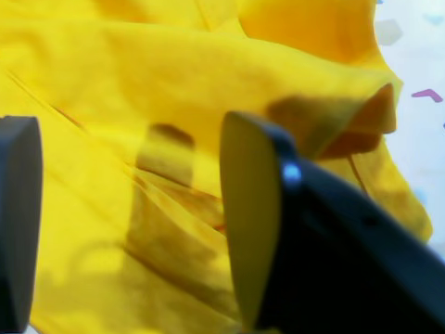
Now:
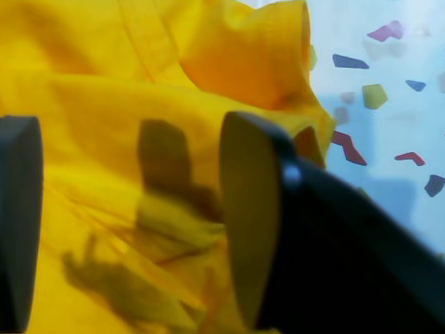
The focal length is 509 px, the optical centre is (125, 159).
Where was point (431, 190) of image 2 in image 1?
out of view
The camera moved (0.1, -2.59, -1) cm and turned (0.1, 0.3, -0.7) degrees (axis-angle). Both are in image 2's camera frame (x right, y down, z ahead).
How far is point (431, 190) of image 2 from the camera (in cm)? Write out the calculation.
Match in image 1: out of view, so can't triangulate
Estimated depth ≈ 23.5 cm
